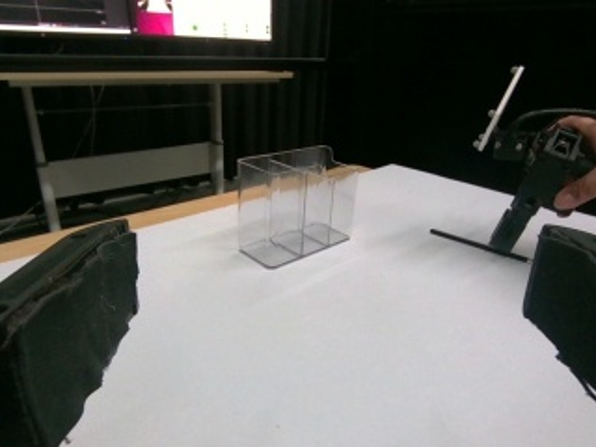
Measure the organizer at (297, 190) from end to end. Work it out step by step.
Actual span ≈ 12.5 cm
Endpoints: (298, 149), (298, 257)
Span in the image = 257 - 149 = 108 px
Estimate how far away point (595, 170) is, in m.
0.373
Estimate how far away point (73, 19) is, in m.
1.640
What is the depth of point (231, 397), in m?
0.259
